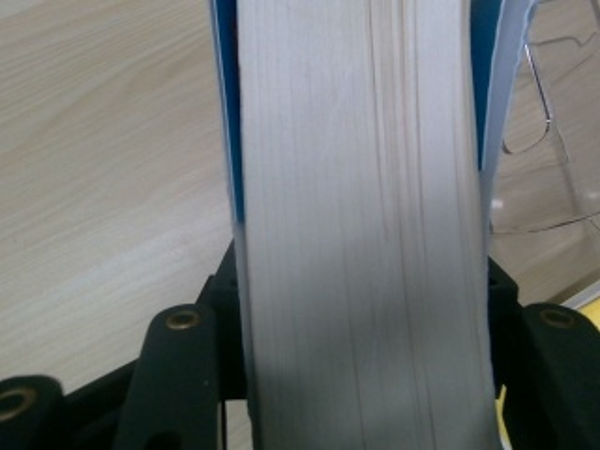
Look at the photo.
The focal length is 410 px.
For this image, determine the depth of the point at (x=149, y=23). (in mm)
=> Approximately 313 millimeters
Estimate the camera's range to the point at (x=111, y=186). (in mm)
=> Approximately 295 millimeters
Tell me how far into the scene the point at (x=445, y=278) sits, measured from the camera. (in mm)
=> Approximately 69 millimeters
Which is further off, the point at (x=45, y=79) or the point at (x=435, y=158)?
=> The point at (x=45, y=79)
